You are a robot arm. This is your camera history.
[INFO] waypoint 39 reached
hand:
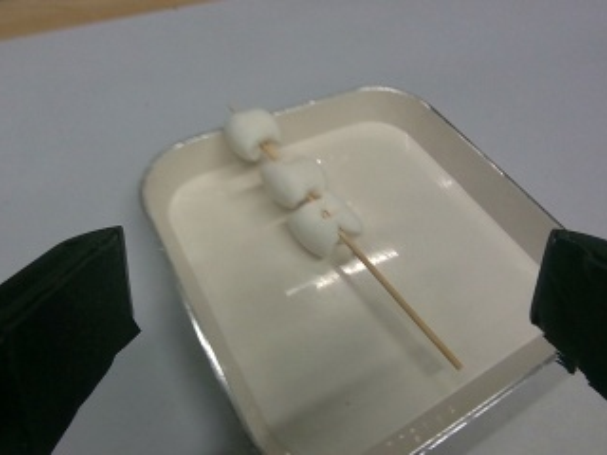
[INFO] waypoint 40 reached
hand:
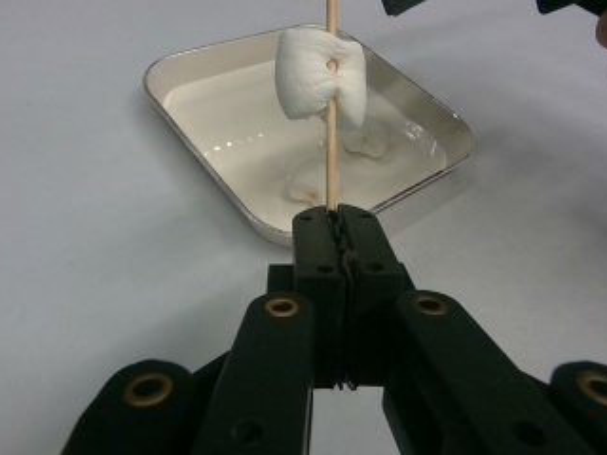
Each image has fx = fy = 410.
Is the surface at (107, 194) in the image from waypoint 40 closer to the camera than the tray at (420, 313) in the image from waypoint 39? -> Nope.
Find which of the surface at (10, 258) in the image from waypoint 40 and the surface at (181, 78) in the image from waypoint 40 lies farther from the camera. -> surface at (181, 78) in the image from waypoint 40
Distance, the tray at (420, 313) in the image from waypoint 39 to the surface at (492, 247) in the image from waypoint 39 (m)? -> 0.051
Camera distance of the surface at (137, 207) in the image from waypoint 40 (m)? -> 0.193
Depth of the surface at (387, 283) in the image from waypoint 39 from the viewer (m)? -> 0.164
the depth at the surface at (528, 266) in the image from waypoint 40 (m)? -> 0.213
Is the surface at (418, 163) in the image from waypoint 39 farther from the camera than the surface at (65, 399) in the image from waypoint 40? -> Yep.
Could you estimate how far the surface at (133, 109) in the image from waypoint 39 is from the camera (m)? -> 0.221
